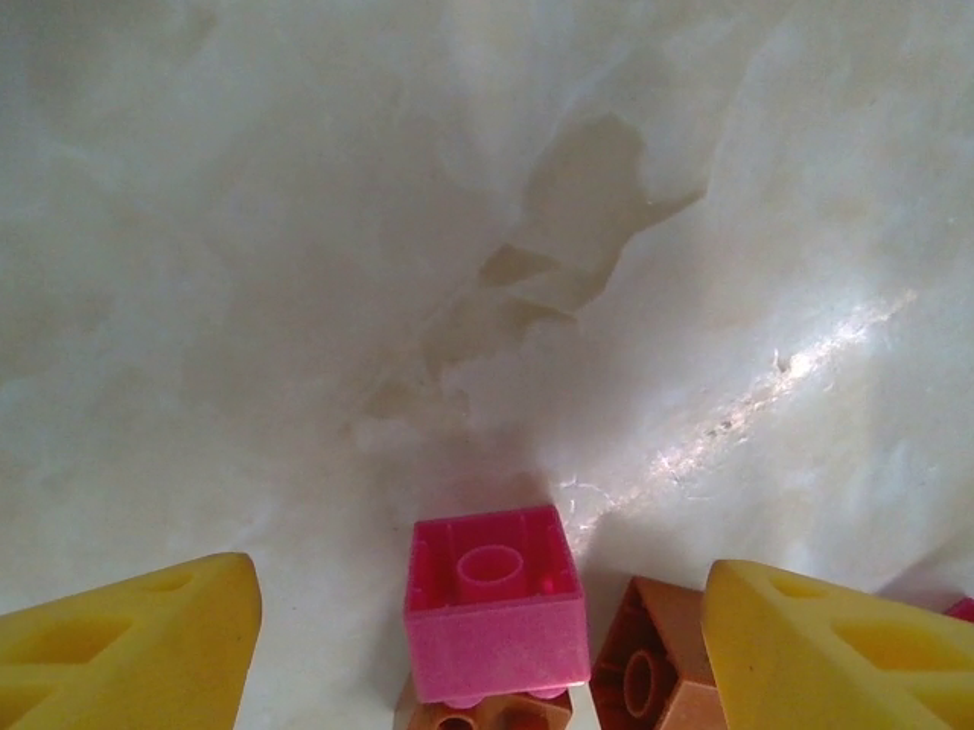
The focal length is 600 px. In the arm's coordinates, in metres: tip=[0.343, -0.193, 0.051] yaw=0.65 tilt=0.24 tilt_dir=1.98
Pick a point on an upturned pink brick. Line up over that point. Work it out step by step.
Upturned pink brick: pixel (493, 601)
Going straight down, the gripper lands at: (471, 489)
Offset right in the picture ≈ 0.003 m
Offset up in the picture ≈ -0.008 m
Picture right, in the arm's axes = (cos(yaw), sin(yaw)) = (cos(0.65), sin(0.65)) = (0.796, 0.605)
Picture up, in the arm's axes = (-sin(yaw), cos(yaw)) = (-0.605, 0.796)
Move = offset right × picture right + offset up × picture up = 0.003 × (0.796, 0.605) + (-0.008) × (-0.605, 0.796) = (0.007, -0.005) m
Goal = tip + move = (0.343, -0.193) + (0.007, -0.005) = (0.350, -0.198) m
Length of the move = √(0.007² + (-0.005)²) = 0.009 m
Lined up before the move (within 0.02 m)? 0.009 < 0.02, so yes
